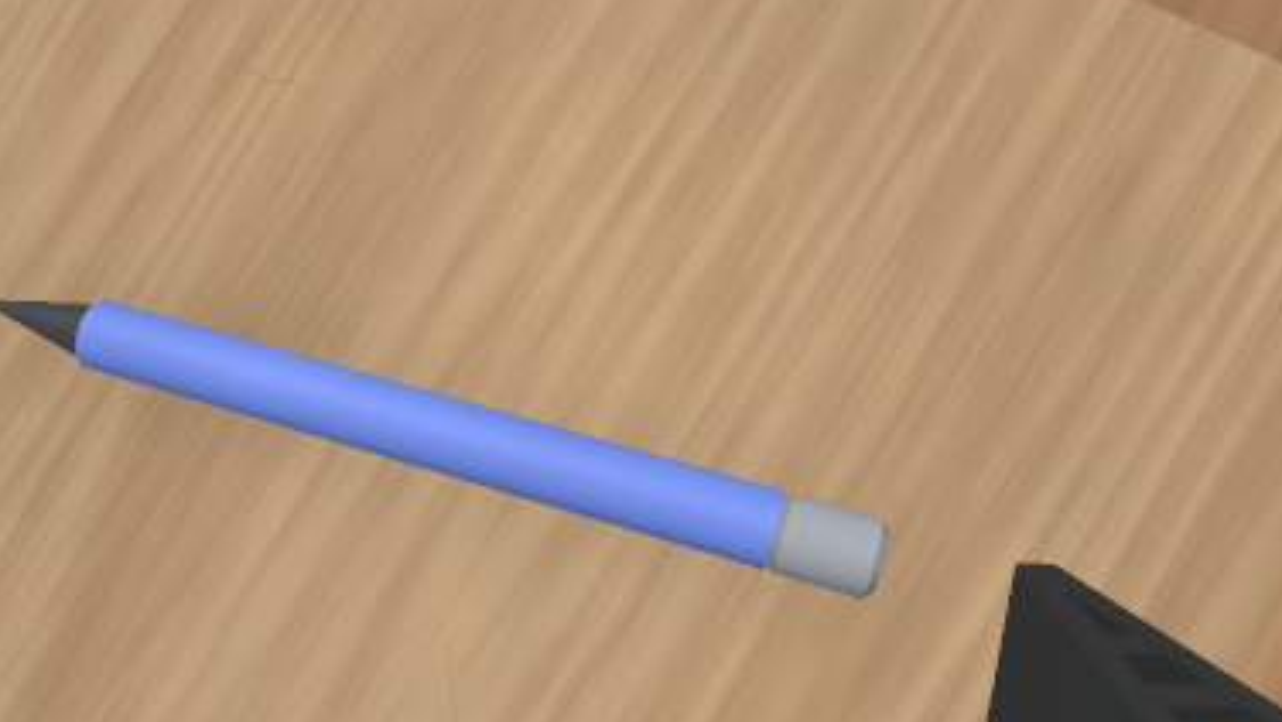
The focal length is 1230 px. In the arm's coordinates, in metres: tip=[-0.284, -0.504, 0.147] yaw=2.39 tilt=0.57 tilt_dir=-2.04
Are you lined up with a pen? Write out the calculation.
Pen: at (473, 443)
Spot straight below the gripper: (523, 610)
Offset right in the picture ~ -0.005 m
Offset up in the picture ~ 0.021 m
Picture right, in the arm's axes = (cos(yaw), sin(yaw)) = (cos(2.39), sin(2.39)) = (-0.731, 0.683)
Picture up, in the arm's axes = (-sin(yaw), cos(yaw)) = (-0.683, -0.731)
Move = offset right * picture right + offset up * picture up = -0.005 * (-0.731, 0.683) + 0.021 * (-0.683, -0.731) = (-0.011, -0.019) m
New position = tip + move = (-0.284, -0.504) + (-0.011, -0.019) = (-0.295, -0.523) m
Distance to move = sqrt((-0.011)**2 + (-0.019)**2) = 0.022 m
Lined up (within 0.02 m)? 0.022 >= 0.02, so no
